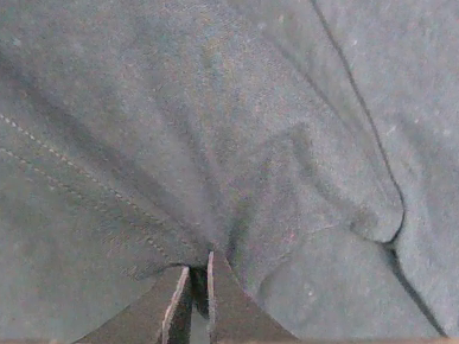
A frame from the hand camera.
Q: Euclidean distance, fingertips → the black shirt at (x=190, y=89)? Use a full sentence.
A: The distance separating the black shirt at (x=190, y=89) from the fingertips is 5.9 centimetres.
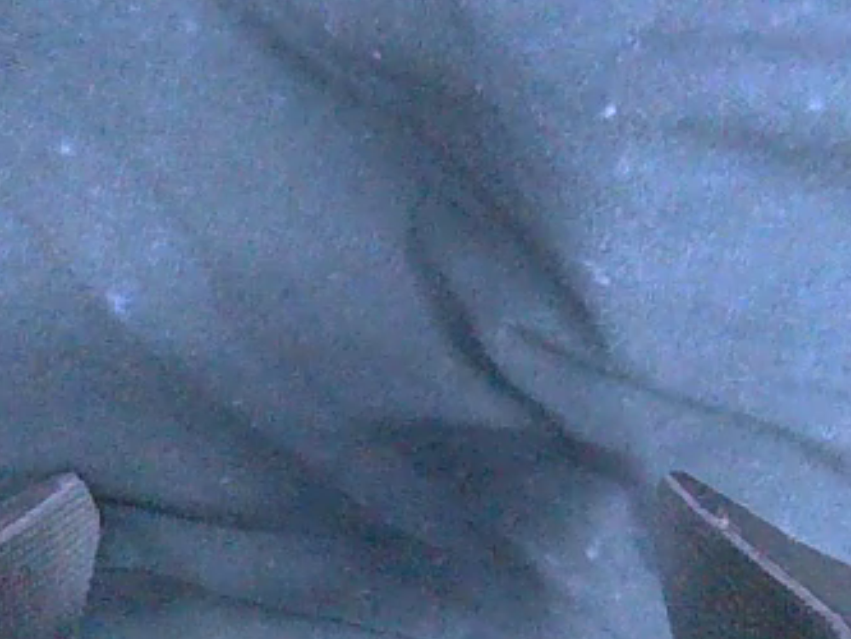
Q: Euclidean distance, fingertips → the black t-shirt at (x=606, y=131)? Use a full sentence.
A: The distance separating the black t-shirt at (x=606, y=131) from the fingertips is 6.1 centimetres.
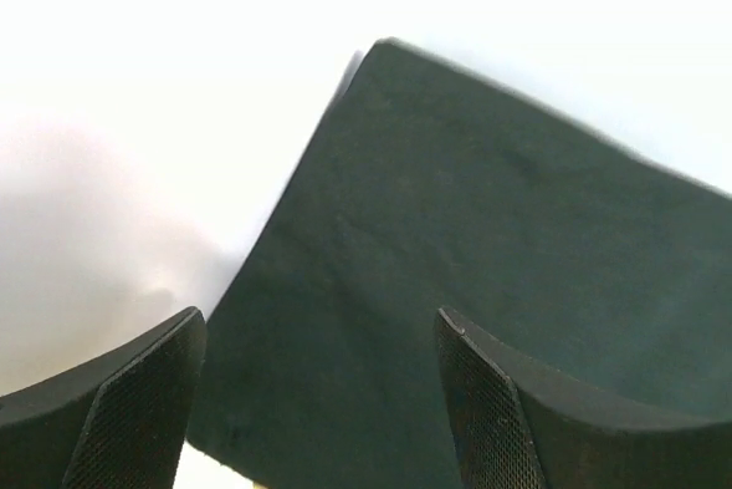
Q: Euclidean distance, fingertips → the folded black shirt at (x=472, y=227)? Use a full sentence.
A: The distance separating the folded black shirt at (x=472, y=227) from the fingertips is 14.1 centimetres.
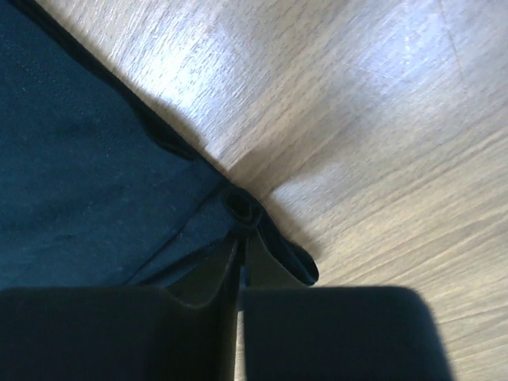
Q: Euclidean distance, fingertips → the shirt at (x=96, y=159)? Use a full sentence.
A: The distance separating the shirt at (x=96, y=159) from the fingertips is 7.8 centimetres.
